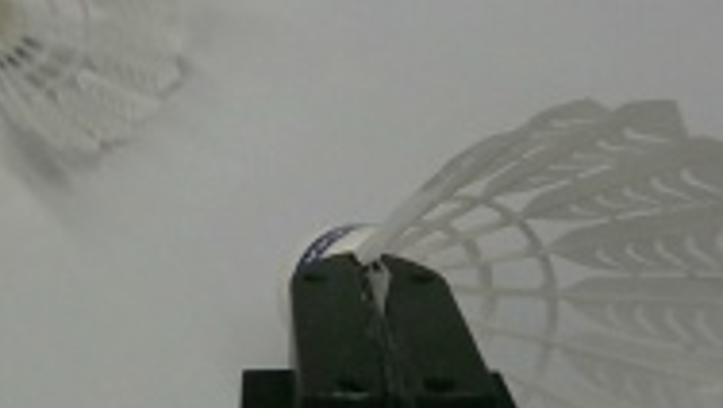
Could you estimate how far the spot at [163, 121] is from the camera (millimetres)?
about 240 millimetres

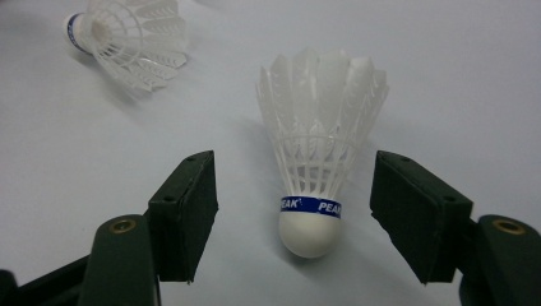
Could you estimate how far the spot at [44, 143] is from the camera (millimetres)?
about 154 millimetres

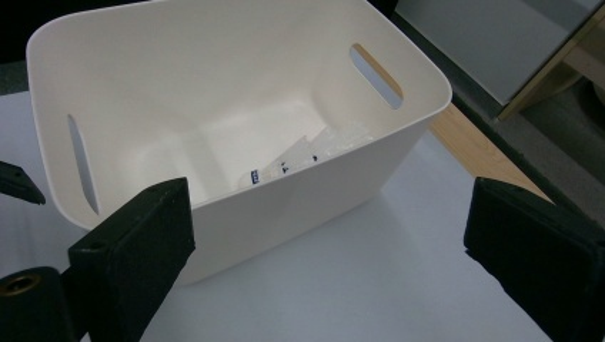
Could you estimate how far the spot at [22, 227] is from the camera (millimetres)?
about 273 millimetres

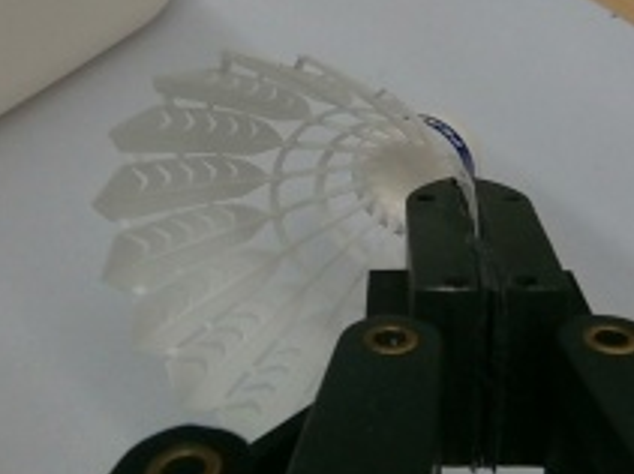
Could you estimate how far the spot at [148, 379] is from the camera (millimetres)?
about 184 millimetres

